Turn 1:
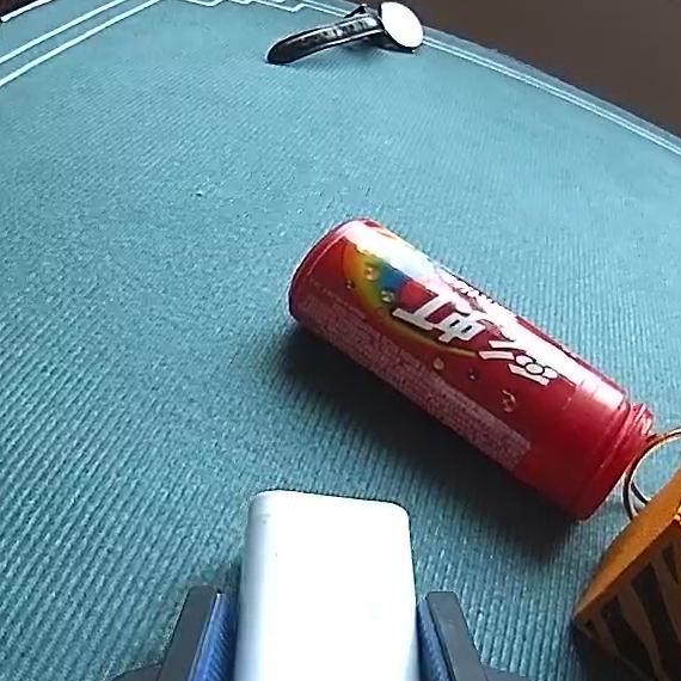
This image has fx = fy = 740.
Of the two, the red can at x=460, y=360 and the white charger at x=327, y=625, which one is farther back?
The red can.

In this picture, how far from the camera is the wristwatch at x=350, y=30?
Approx. 33.7 cm.

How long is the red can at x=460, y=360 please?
Approx. 8.9 cm.

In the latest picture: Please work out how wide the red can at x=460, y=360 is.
Approx. 3.1 cm.

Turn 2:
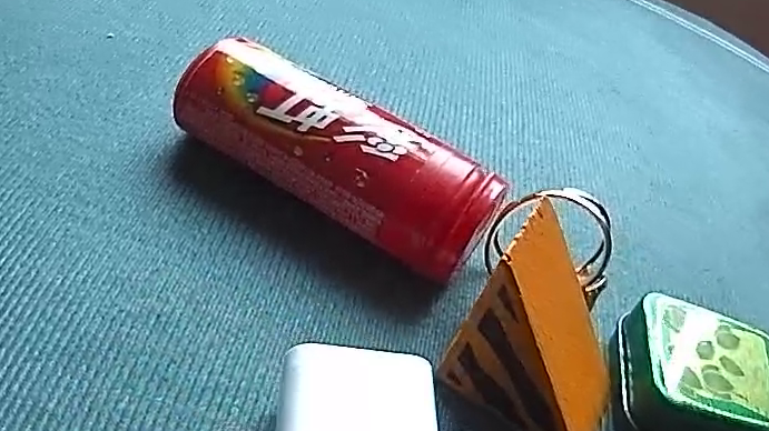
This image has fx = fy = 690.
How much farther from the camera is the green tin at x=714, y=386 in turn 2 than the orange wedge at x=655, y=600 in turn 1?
2.2 cm.

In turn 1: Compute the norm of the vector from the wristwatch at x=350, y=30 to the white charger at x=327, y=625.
Approx. 32.2 cm.

